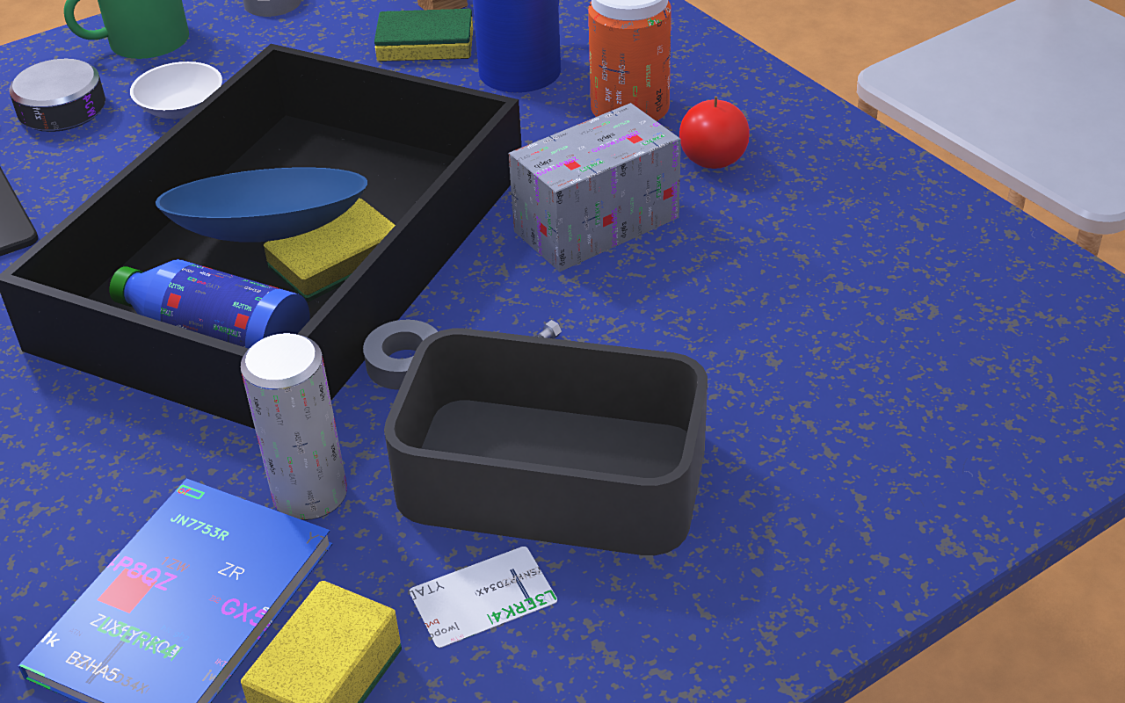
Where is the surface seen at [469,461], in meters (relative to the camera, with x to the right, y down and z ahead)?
(-0.061, 0.073, 0.973)

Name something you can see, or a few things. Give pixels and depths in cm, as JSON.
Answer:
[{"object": "bin", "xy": [549, 426], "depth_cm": 108.9}, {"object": "bowl", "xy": [175, 88], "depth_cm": 145.8}]

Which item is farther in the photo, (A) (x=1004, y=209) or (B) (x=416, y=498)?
(A) (x=1004, y=209)

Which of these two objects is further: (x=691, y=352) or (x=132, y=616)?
(x=691, y=352)

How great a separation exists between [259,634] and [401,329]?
29.0 centimetres

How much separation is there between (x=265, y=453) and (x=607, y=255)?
37.8 cm

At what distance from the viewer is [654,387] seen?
1064 millimetres

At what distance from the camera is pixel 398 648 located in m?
0.940

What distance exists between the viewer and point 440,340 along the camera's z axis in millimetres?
1069

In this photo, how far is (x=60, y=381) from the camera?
1149 millimetres

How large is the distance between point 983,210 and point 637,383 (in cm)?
40.1

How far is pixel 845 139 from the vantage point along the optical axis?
1.362 m

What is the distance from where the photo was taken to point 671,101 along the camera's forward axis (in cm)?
142.1

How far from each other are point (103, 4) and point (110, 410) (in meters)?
0.552

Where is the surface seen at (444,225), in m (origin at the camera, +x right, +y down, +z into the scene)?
(-0.098, -0.105, 1.222)

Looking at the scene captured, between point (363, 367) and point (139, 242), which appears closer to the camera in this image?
point (363, 367)

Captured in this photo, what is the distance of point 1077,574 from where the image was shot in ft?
6.340

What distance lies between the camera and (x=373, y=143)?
137.8 centimetres
